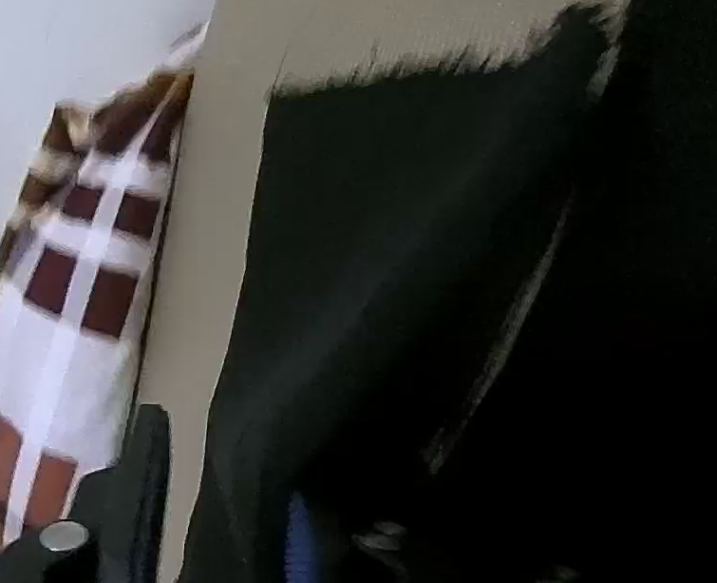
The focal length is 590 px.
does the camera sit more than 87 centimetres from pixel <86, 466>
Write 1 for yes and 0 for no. 0
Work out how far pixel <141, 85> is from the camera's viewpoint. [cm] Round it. 43 centimetres
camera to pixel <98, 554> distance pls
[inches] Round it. 3 inches
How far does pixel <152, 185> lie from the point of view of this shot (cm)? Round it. 40 centimetres
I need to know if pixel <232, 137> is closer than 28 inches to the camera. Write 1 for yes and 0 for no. 1
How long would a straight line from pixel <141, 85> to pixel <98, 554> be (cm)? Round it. 43 centimetres
